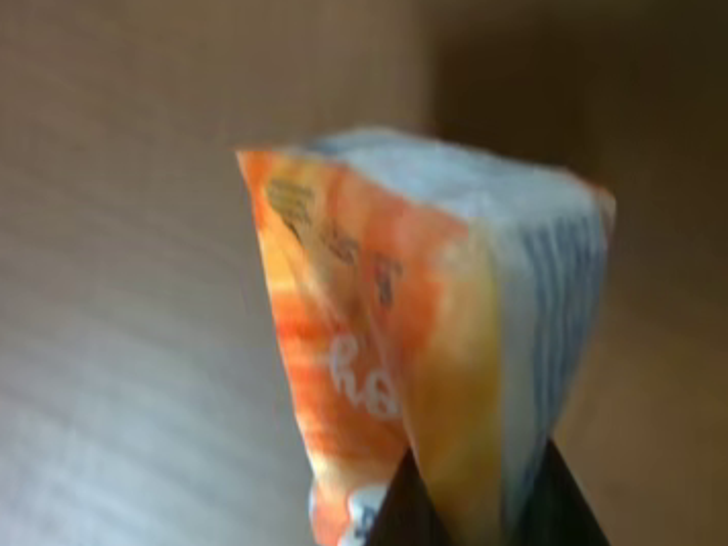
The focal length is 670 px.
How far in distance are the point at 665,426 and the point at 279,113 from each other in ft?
0.450

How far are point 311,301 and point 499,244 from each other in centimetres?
3.6

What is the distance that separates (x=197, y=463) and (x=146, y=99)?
0.306ft

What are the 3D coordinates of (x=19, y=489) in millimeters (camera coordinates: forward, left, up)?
(182, 86, -54)

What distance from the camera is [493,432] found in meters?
0.071

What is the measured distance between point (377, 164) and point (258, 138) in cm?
9.3

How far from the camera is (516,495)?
0.245 feet

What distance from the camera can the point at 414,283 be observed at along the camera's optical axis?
70 mm

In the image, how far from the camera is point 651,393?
180 mm

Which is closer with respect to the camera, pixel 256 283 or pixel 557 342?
pixel 557 342

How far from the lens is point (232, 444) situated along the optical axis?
0.594 feet

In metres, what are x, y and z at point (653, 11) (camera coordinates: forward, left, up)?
(0.167, -0.078, 0.071)

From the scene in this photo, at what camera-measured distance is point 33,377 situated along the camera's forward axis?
0.586 feet

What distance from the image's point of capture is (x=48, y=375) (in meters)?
0.179

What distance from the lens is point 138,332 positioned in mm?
177

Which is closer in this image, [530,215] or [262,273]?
[530,215]

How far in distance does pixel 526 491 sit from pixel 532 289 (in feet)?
0.079

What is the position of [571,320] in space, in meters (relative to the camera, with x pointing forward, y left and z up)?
(0.077, -0.025, -0.006)

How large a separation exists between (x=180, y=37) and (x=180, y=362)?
8.1cm

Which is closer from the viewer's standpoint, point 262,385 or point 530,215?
point 530,215

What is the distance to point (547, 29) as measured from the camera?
16.8 centimetres
